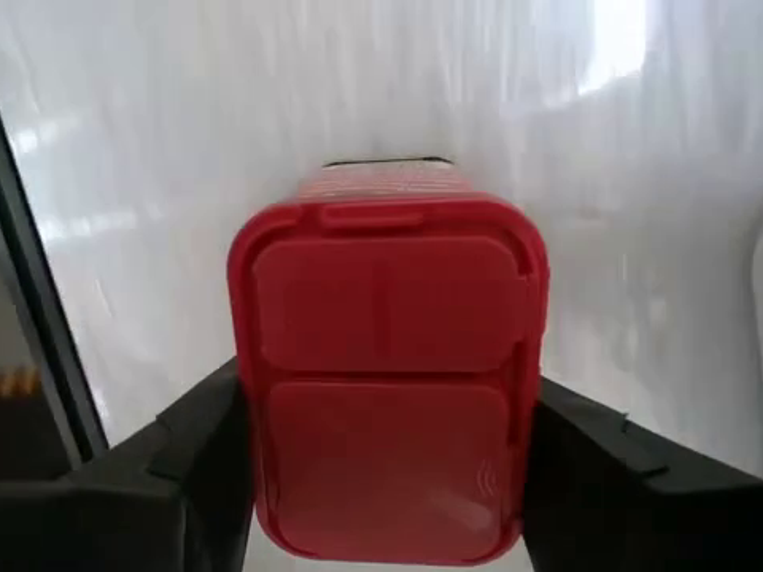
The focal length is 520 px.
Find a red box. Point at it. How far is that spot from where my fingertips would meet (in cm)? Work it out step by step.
Where the fingertips would meet: pixel (378, 375), depth ≈ 10.9 cm
Red box: pixel (390, 267), depth ≈ 7.3 cm
Ahead = object depth - fingertip depth = 7.3 - 10.9 = -3.6 cm
Right of the fingertips ≈ -0.2 cm
Down from the fingertips ≈ -2.1 cm
Distance = √(ahead² + right² + down²) = √((-3.6)² + (-0.2)² + (-2.1)²) = 4.2 cm
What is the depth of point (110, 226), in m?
0.181
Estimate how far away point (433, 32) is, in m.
0.145
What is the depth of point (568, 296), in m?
0.153
